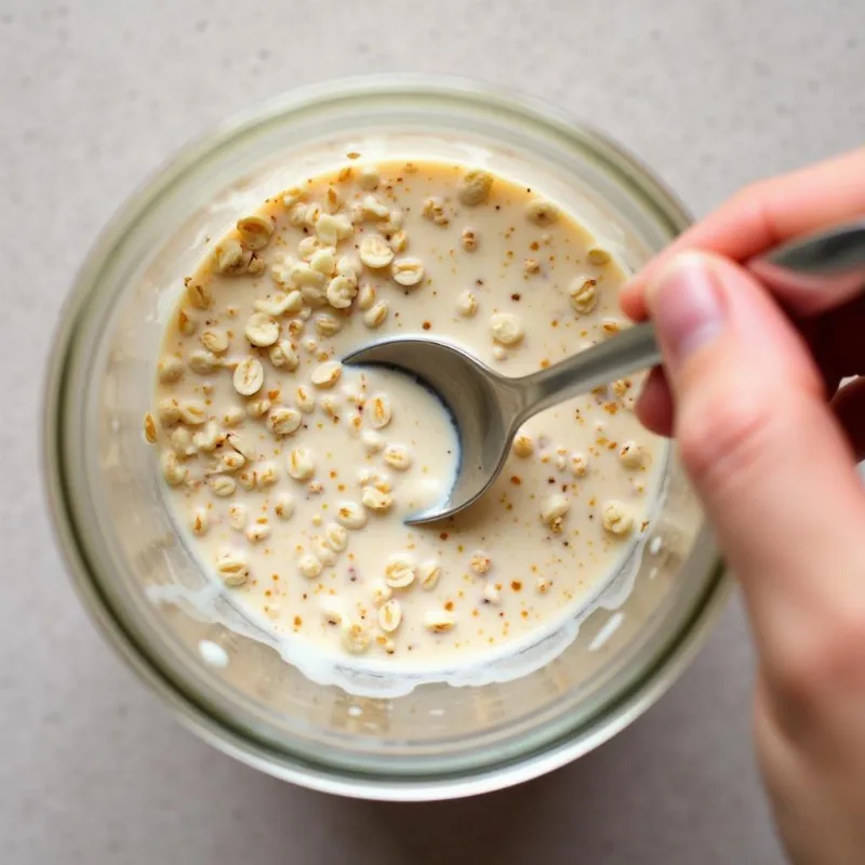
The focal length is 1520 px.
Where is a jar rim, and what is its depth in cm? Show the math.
Position in the image: (76, 540)
Endpoints: (319, 85), (373, 794)
Size in pixels = sqrt((373 - 319)^2 + (794 - 85)^2) = 711 px
Actual size ≈ 10.9 cm
Depth = focal length * actual size / size in pixels = 1520 * 10.9 / 711 = 23.3 cm
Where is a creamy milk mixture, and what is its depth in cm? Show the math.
Position in the image: (387, 440)
Endpoints: (318, 176), (474, 656)
Size in pixels = sqrt((474 - 318)^2 + (656 - 176)^2) = 505 px
Actual size ≈ 8.4 cm
Depth = focal length * actual size / size in pixels = 1520 * 8.4 / 505 = 25.3 cm
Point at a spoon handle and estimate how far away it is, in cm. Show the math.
Position in the image: (589, 369)
Endpoints: (521, 400), (656, 338)
Size in pixels = sqrt((656 - 521)^2 + (400 - 338)^2) = 149 px
Actual size ≈ 2.1 cm
Depth = focal length * actual size / size in pixels = 1520 * 2.1 / 149 = 21.4 cm
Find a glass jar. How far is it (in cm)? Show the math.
Position in the image: (163, 569)
Endpoints: (244, 115), (444, 796)
Size in pixels = sqrt((444 - 244)^2 + (796 - 115)^2) = 710 px
Actual size ≈ 11.2 cm
Depth = focal length * actual size / size in pixels = 1520 * 11.2 / 710 = 24.0 cm
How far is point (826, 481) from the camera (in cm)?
18.3
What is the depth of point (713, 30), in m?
0.267
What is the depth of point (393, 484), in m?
0.251
